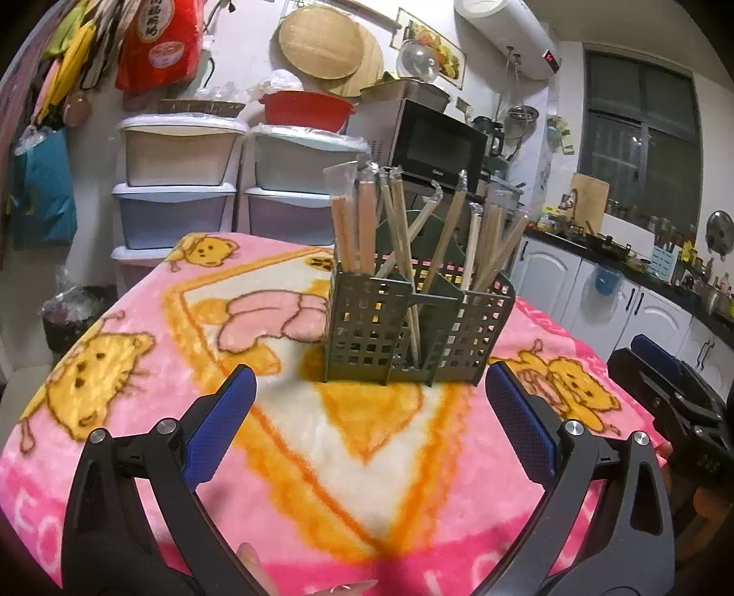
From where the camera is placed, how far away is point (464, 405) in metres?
0.256

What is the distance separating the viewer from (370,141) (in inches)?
35.90

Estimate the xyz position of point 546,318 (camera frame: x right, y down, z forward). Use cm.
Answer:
(40.5, 5.8, 54.5)

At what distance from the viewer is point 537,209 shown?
185.0 cm

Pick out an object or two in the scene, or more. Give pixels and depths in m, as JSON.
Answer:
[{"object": "dark green slotted utensil caddy", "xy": [415, 327], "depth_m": 0.266}, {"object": "microwave", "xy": [436, 140], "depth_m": 0.867}, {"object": "red basin", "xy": [307, 107], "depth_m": 0.662}, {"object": "table stand stacked plastic drawers", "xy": [178, 192], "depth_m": 0.539}, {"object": "pink cartoon blanket", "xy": [137, 349], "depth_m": 0.218}]

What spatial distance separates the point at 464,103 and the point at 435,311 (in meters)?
1.720

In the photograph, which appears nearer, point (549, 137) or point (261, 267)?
point (261, 267)

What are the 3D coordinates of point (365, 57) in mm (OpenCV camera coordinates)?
(-4, -1021, 919)

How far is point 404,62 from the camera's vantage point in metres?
1.036

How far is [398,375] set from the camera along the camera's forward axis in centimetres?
27.3

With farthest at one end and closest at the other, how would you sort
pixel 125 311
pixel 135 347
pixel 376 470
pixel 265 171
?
pixel 265 171, pixel 125 311, pixel 135 347, pixel 376 470

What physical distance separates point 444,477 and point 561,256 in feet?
5.485

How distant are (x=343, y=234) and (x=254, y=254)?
42.3cm

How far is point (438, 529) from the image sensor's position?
0.429 ft

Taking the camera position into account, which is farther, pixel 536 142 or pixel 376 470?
pixel 536 142

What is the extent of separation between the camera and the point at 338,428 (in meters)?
0.207

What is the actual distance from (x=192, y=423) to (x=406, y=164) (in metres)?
0.942

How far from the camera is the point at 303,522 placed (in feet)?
0.410
